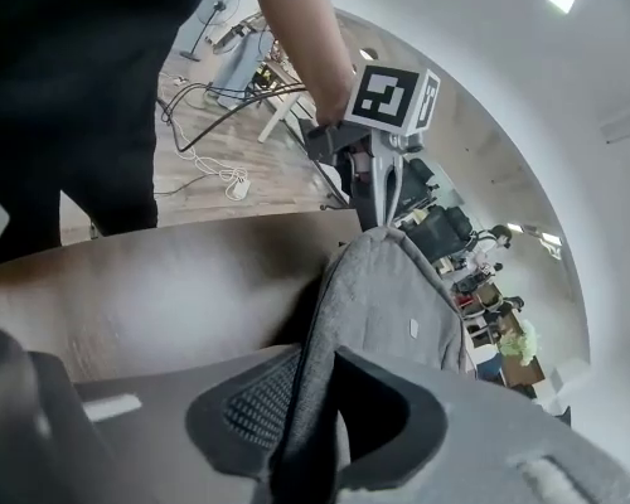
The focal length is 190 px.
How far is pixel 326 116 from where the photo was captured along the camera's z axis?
18.7 centimetres

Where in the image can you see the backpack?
[377,305]

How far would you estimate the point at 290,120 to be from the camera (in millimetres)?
2622

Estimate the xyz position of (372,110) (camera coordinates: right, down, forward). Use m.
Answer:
(0.051, -0.128, 0.145)

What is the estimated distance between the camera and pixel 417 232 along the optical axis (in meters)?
1.750

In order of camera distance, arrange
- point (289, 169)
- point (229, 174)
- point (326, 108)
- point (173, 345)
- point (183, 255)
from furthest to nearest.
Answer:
1. point (289, 169)
2. point (229, 174)
3. point (326, 108)
4. point (183, 255)
5. point (173, 345)

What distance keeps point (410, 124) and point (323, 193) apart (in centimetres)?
216.9

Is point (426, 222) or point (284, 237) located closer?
point (284, 237)

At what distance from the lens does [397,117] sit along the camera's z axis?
0.447 feet

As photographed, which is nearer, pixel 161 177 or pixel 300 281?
pixel 300 281

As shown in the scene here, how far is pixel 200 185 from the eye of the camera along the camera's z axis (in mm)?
1075

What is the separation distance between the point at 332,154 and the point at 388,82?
0.301 feet

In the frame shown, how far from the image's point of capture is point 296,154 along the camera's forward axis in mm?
2322

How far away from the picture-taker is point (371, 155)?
173mm

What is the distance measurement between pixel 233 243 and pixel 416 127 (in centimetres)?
21.7

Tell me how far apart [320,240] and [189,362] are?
0.785 feet

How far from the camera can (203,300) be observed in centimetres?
14.7

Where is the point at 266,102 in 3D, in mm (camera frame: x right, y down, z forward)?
(-792, -2403, 2569)
